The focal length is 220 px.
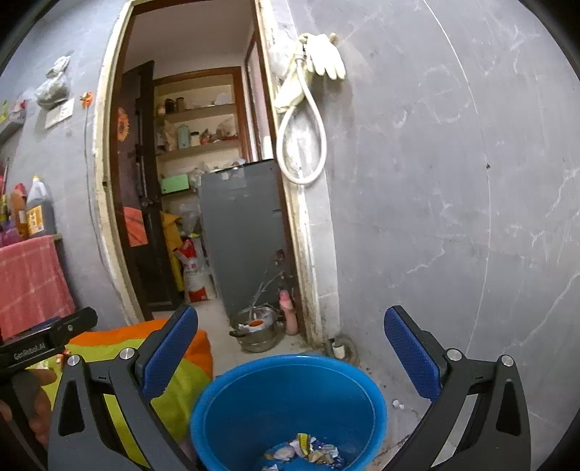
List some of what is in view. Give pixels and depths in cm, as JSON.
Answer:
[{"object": "blue bucket", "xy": [232, 391], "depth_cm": 30.5}]

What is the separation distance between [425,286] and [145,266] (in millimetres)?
1593

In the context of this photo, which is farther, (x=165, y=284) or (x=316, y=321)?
(x=165, y=284)

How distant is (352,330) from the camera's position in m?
0.828

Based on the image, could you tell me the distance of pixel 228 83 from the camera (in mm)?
1751

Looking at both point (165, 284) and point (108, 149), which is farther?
point (165, 284)

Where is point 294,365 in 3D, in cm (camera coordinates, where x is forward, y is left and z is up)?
(34.9, -1.2, -21.7)

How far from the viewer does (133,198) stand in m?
1.246

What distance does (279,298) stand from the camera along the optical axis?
1063 millimetres

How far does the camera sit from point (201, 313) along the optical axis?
54.58 inches

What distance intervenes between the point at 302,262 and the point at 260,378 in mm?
544

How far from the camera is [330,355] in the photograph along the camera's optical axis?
832 mm

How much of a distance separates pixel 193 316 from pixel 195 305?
5.276 ft

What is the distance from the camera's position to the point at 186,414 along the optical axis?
209 millimetres

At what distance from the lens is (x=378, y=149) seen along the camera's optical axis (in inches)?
19.85

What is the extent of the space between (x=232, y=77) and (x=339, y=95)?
1.756 meters

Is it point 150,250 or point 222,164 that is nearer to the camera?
point 150,250

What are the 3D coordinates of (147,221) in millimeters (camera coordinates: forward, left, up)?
(1310, 965, 136)
